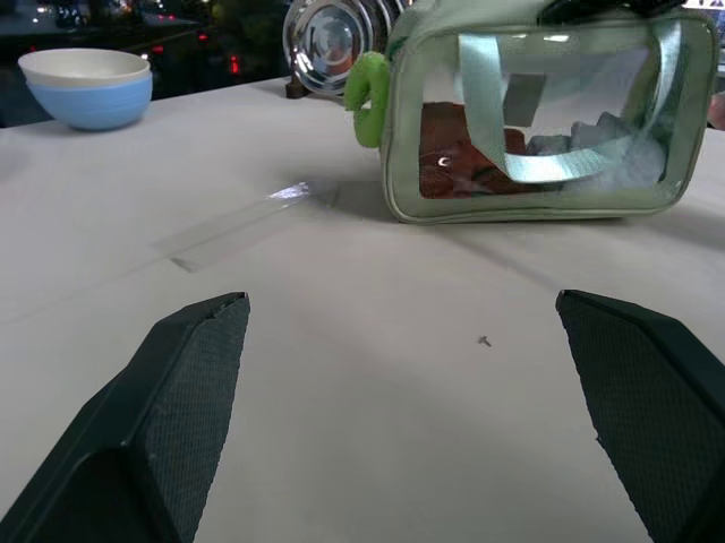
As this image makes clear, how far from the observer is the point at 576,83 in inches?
12.11

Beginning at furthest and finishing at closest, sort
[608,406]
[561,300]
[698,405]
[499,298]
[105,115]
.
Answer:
[105,115], [499,298], [561,300], [608,406], [698,405]

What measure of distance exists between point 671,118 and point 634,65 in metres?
0.053

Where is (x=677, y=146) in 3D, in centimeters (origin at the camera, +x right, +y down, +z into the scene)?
(24.1, -9.7, 33.5)

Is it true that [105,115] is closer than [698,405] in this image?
No

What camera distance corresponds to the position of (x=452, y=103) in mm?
310

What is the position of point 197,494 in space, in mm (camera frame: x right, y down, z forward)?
(-26, 36, 71)

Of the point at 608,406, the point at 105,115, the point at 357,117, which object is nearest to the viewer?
the point at 608,406

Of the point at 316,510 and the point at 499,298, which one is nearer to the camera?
the point at 316,510

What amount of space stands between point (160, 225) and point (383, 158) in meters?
0.183

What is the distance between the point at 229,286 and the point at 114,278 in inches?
3.10

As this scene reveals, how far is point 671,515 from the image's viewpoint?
0.066 m

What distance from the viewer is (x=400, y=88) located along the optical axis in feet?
1.011

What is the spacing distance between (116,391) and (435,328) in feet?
0.699

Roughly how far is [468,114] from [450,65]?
3.5 centimetres

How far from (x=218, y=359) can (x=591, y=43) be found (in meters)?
0.326

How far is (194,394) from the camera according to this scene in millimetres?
71

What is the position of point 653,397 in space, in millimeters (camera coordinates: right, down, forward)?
(46, 20, 70)

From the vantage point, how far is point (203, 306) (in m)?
0.090

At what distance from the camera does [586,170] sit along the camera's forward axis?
13.21 inches

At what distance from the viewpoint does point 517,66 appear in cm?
29.8

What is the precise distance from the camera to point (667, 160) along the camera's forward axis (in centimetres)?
34.0

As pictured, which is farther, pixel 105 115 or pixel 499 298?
pixel 105 115
